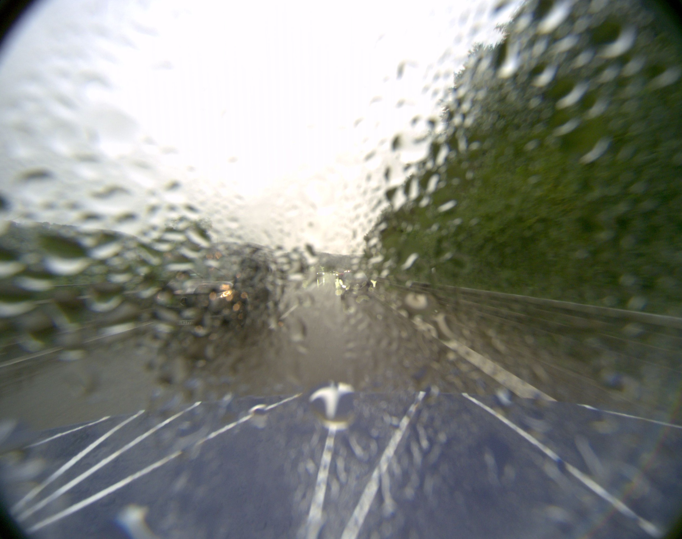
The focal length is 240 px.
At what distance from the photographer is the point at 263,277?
8.74 metres

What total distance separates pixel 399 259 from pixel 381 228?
4567cm

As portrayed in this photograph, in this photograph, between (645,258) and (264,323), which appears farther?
(264,323)

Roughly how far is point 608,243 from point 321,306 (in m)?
9.07

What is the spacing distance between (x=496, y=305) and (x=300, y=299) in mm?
10036

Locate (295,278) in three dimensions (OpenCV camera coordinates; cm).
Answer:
(-750, 102, 3841)

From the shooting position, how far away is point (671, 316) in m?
4.23

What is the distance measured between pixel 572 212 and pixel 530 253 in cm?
185

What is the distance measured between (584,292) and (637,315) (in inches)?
39.6

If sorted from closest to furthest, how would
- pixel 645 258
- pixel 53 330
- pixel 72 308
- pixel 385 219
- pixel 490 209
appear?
pixel 645 258, pixel 53 330, pixel 72 308, pixel 490 209, pixel 385 219

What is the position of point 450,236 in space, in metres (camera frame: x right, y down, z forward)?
(5.27, -1.72, 11.72)

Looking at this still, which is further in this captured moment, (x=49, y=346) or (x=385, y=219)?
(x=385, y=219)

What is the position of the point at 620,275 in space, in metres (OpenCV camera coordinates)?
(5.85, 0.06, 5.03)

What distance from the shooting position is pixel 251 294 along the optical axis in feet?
24.1

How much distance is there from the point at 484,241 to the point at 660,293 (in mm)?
5467

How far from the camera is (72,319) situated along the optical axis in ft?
21.9

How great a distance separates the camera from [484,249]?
32.7 feet

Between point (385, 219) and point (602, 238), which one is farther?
point (385, 219)

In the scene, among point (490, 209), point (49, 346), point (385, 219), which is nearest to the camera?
point (49, 346)

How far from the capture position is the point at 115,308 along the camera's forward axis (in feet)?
26.1

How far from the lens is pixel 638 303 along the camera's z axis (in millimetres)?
4879

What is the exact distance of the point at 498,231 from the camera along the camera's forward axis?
29.2ft

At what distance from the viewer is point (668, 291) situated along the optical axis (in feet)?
14.9
